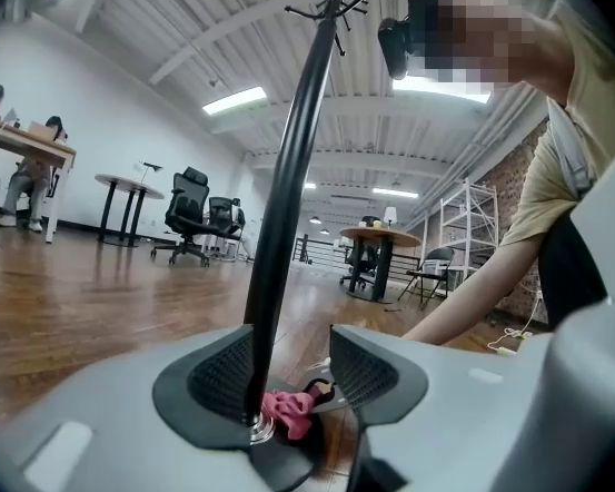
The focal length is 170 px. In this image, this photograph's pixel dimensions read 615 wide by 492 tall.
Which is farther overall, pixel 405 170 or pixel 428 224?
pixel 428 224

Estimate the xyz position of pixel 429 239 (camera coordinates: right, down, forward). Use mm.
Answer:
(3719, -181, 4539)

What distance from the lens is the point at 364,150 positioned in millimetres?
3492

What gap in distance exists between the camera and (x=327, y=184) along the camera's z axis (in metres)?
5.395

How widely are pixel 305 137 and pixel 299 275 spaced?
2.628 metres

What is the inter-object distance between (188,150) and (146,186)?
193.3cm

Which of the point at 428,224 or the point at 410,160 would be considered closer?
the point at 410,160

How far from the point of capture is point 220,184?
3.676m

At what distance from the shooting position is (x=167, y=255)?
5.148 ft

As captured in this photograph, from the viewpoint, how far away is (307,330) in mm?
722

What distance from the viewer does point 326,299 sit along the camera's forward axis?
1.414 metres

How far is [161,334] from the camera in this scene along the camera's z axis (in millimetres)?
370

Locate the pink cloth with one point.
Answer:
(291, 410)

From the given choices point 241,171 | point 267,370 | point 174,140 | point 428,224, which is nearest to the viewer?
point 267,370

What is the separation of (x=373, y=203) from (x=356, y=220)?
3.110 feet

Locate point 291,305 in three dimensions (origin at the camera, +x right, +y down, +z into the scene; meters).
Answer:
(-0.099, 0.391, 1.057)

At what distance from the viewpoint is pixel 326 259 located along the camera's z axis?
478.1 centimetres

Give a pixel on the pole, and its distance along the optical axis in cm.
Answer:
[284,213], 20.7 cm

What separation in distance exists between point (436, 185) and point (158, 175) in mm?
5936
